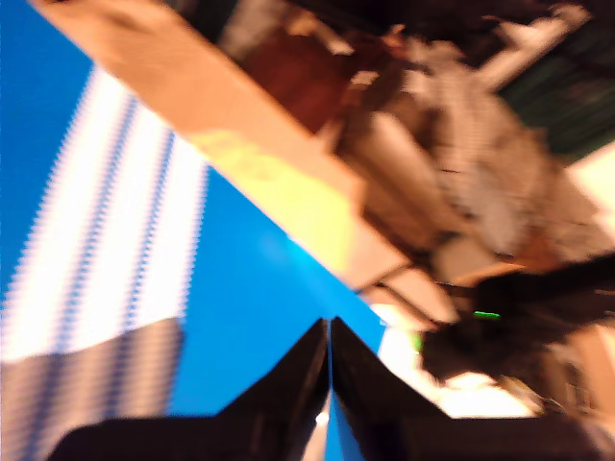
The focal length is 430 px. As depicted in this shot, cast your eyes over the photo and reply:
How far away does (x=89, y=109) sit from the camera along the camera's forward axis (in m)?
0.381

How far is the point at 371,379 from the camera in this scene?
0.301ft

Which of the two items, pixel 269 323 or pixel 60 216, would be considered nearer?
pixel 60 216

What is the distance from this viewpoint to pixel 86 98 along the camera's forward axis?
1.267 ft

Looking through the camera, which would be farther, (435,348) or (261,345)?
(435,348)

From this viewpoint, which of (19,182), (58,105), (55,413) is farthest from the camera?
(58,105)

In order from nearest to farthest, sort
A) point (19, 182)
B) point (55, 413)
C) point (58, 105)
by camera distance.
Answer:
point (55, 413)
point (19, 182)
point (58, 105)

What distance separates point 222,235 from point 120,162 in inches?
4.20

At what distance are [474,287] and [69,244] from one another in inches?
15.39

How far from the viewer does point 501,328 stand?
0.444m

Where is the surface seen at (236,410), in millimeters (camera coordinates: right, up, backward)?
(-15, -32, -80)

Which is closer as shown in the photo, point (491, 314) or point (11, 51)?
point (11, 51)

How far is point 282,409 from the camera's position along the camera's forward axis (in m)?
0.081

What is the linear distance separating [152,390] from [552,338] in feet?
1.179

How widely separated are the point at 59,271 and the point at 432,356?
37.8 cm

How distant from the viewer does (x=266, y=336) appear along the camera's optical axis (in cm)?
38.4

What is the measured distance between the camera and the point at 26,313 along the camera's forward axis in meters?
0.268

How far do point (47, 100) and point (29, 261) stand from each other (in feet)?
0.492

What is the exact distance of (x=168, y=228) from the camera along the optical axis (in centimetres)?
37.0

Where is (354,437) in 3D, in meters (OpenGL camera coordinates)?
(0.007, -0.042, -0.091)

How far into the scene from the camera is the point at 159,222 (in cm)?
36.8

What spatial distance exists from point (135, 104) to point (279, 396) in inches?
16.10

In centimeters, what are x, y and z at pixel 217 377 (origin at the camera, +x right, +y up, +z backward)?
(-7.7, -10.7, -33.4)
